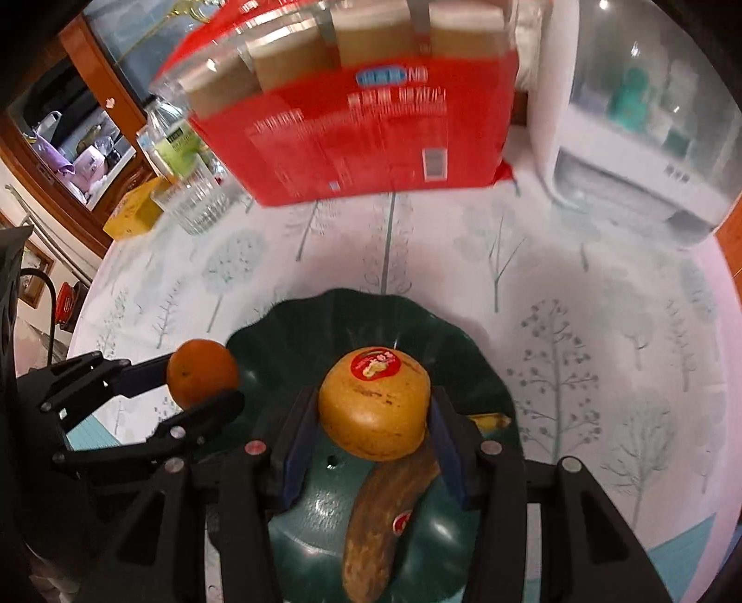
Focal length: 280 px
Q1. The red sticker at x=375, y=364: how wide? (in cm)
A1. 2.0 centimeters

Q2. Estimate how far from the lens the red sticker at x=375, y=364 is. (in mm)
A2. 112 millimeters

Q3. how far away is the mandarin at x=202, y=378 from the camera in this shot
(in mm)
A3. 127 millimeters

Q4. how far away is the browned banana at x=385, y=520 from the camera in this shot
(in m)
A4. 0.126 meters

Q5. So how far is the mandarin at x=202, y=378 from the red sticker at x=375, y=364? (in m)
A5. 0.092 meters

